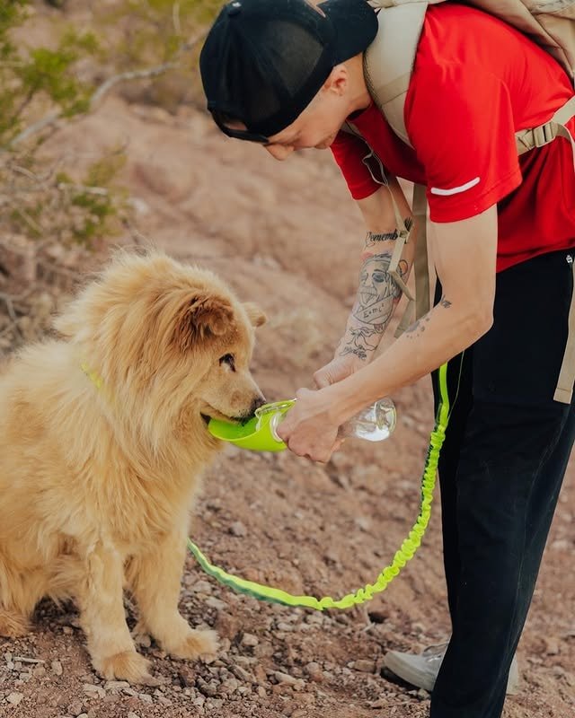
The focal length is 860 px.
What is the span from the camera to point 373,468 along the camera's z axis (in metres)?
6.44

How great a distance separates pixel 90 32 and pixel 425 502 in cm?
525

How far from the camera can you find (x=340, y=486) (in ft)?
20.4

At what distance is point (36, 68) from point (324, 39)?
475 centimetres

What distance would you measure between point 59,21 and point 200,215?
3593 mm

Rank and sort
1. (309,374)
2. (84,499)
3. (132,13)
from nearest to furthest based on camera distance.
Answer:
(84,499) < (309,374) < (132,13)

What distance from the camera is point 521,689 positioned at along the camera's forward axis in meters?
4.08

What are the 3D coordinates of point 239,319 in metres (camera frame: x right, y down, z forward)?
(-0.21, -0.17, 3.71)

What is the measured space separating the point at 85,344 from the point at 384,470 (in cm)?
333

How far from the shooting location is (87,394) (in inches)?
146

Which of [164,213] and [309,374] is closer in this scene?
[309,374]

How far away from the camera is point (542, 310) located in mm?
2867

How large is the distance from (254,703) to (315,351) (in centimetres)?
385

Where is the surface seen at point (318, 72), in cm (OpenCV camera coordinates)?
(9, -82, 248)

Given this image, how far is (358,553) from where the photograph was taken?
537 centimetres

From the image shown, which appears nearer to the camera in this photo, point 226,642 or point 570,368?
point 570,368

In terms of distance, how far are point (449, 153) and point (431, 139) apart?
79mm

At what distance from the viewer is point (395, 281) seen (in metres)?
3.39

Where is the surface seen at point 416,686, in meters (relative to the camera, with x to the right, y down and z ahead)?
(0.60, 1.53, 4.05)

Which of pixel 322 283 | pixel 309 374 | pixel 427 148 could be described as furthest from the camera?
pixel 322 283

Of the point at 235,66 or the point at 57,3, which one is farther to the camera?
the point at 57,3

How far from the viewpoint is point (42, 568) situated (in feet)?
12.9

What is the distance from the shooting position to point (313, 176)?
1093 centimetres
